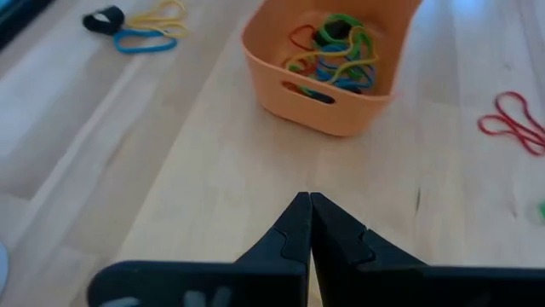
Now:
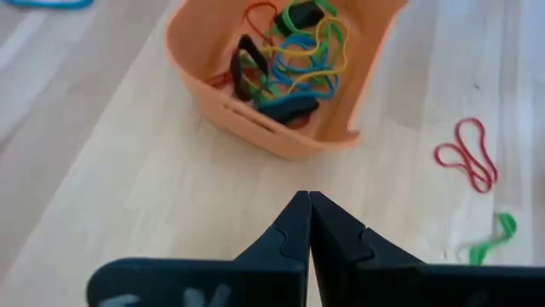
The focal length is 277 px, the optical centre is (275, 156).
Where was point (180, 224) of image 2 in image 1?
[257, 197]
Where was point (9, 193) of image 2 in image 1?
[124, 180]
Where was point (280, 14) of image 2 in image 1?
[317, 31]
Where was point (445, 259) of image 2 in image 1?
[515, 218]
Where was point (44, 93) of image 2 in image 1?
[144, 108]
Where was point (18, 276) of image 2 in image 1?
[134, 242]
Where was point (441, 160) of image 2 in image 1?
[486, 129]
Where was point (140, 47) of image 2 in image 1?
[210, 69]
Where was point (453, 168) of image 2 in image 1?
[501, 135]
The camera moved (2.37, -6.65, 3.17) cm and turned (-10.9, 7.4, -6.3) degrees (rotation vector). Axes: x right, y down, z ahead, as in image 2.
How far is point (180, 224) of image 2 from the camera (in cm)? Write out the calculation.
In image 1: (257, 197)
Lens distortion: small
Without the rotation = (257, 197) rotated by (10.9, -7.4, 6.3) degrees = (219, 140)
Parallax in y = 140 - 224 = -84 px
Pixels from centre = 140 - 156 = -16 px
Depth = (focal length · move down - pixels from centre · move ahead) / parallax = (277 · (-6.65) - (-16) · 3.17) / (-84) = (-1842.05 - (-50.72)) / (-84) = -1791.33 / (-84) = 21.3 cm
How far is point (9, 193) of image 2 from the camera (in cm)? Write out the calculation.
In image 1: (124, 180)
Lens distortion: small
Without the rotation = (124, 180) rotated by (10.9, -7.4, 6.3) degrees = (73, 107)
Parallax in y = 107 - 193 = -86 px
Pixels from centre = 107 - 156 = -49 px
Depth = (focal length · move down - pixels from centre · move ahead) / parallax = (277 · (-6.65) - (-49) · 3.17) / (-86) = (-1842.05 - (-155.33)) / (-86) = -1686.72 / (-86) = 19.6 cm
